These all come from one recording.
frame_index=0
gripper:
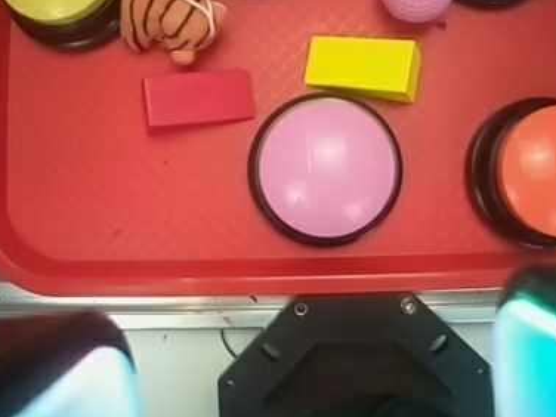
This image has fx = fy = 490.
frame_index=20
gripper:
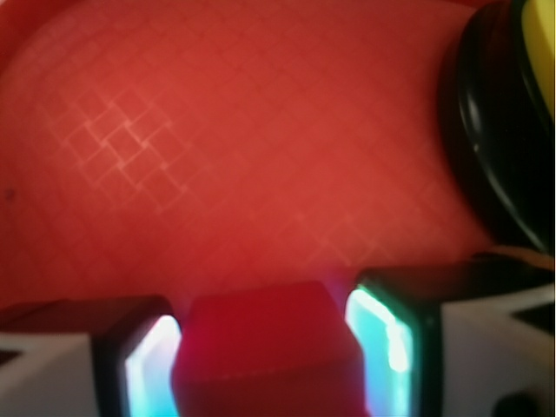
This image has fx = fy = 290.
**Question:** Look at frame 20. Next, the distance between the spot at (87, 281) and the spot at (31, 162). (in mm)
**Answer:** 44

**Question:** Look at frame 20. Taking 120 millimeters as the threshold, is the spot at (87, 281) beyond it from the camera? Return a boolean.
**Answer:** false

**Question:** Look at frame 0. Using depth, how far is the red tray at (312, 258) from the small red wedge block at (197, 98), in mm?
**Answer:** 118

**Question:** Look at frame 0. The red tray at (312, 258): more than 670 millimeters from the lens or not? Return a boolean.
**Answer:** false

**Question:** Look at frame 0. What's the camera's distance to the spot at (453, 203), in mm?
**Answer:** 292

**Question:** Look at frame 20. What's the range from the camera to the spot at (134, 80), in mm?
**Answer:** 94

